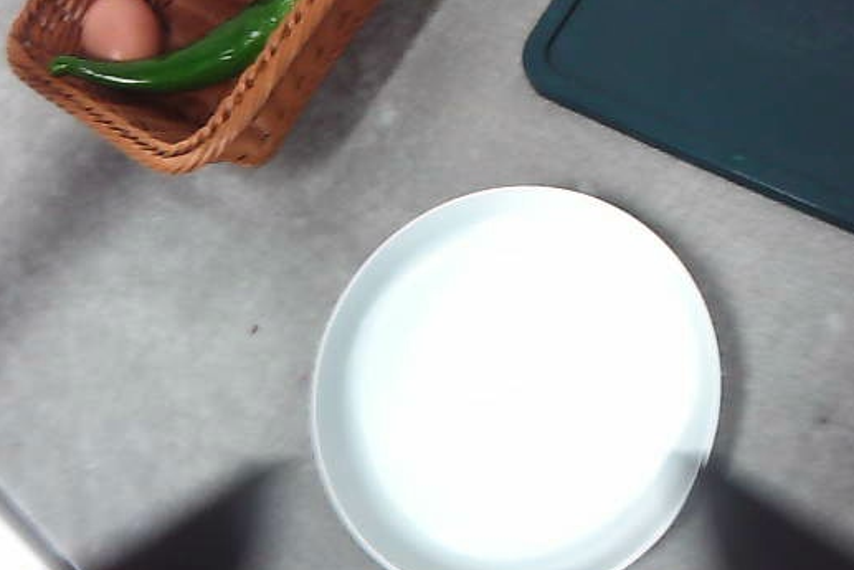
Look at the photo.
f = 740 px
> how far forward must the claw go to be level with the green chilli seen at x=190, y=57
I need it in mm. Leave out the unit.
337
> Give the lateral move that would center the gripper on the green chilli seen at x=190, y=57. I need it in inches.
left 6.4
